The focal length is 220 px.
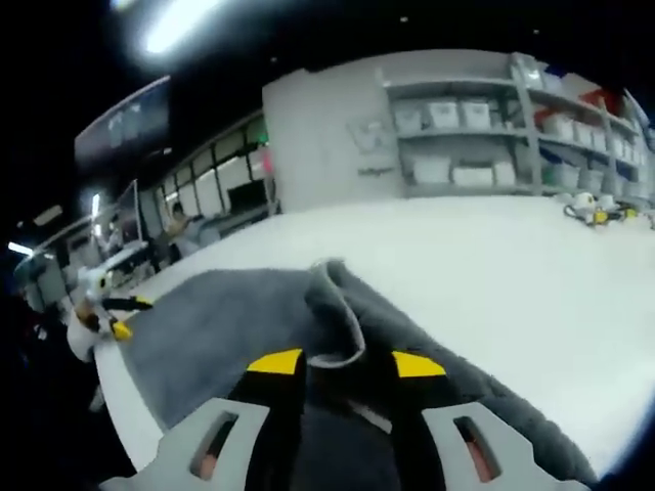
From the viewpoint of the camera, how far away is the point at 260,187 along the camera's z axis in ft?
11.169

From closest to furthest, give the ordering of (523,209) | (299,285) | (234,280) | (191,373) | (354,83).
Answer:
1. (191,373)
2. (299,285)
3. (234,280)
4. (523,209)
5. (354,83)

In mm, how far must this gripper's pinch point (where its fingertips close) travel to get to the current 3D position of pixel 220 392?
142

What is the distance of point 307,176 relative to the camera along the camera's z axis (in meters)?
2.825

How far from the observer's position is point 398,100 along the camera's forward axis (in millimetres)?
2064

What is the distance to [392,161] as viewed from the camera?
2.463 metres

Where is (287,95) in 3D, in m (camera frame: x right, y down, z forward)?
(-0.763, -2.252, 2.391)

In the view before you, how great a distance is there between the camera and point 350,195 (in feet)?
9.197

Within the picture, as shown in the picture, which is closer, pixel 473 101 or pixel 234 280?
pixel 234 280

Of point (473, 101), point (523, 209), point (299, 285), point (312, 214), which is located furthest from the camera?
point (473, 101)

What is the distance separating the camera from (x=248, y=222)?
8.507ft

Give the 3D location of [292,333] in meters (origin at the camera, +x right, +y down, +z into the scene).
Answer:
(-0.054, 0.087, 0.225)

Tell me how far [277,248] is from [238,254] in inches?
5.62

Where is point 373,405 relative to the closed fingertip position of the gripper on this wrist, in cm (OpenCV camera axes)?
(1.2, 5.3, 0.0)

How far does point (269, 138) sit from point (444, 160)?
2340 millimetres

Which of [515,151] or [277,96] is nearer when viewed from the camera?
[515,151]

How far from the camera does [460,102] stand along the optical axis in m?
1.820

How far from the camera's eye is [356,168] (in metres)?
2.640

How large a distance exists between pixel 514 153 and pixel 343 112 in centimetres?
226.3

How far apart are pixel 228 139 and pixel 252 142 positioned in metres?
0.678

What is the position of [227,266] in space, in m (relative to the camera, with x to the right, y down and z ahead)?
(-0.299, 0.030, 0.519)

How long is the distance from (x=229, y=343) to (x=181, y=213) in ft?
10.587

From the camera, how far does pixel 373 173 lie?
260.4cm

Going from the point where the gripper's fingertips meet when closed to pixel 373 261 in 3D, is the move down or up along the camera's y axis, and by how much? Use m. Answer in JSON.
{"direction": "up", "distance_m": 0.044}

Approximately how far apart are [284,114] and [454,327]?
127.34 inches

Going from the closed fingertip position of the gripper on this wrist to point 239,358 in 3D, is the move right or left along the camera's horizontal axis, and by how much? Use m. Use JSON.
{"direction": "left", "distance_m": 0.118}

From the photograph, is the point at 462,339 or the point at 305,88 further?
the point at 305,88
